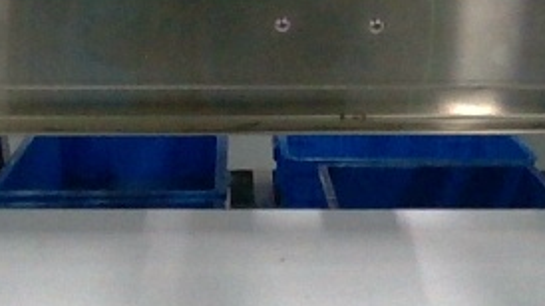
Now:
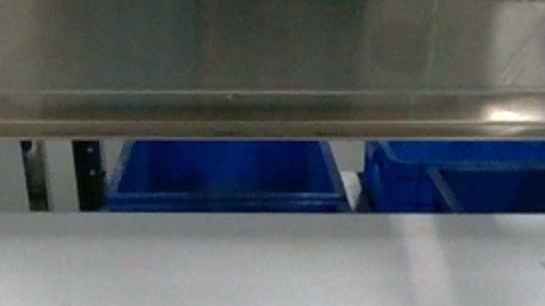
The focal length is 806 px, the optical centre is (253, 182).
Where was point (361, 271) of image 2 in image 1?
[97, 266]
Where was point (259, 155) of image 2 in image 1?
[168, 153]
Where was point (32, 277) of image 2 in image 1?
out of view
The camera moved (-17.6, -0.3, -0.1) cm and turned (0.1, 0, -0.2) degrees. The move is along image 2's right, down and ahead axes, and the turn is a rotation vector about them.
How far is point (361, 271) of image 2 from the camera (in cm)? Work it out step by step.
Match in image 1: (97, 266)
Lens distortion: small
Without the rotation = (97, 266) rotated by (-0.1, 0, 0.2) degrees = (97, 267)
Disparity in x = 97 - 361 = -264 px
Pixels from centre = 97 - 253 = -156 px
Depth = (focal length * move right - pixels from centre * move ahead) / disparity = (806 * (-17.6) - (-156) * (-0.1)) / (-264) = (-14185.6 - 15.6) / (-264) = -14201.2 / (-264) = 53.8 cm
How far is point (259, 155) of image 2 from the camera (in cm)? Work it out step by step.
Match in image 1: (168, 153)
Lens distortion: small
Without the rotation = (168, 153) rotated by (-0.1, 0, 0.2) degrees = (168, 154)
Disparity in x = 168 - 259 = -91 px
Pixels from centre = 168 - 253 = -85 px
Depth = (focal length * move right - pixels from centre * move ahead) / disparity = (806 * (-17.6) - (-85) * (-0.1)) / (-91) = (-14185.6 - 8.5) / (-91) = -14194.1 / (-91) = 156.0 cm
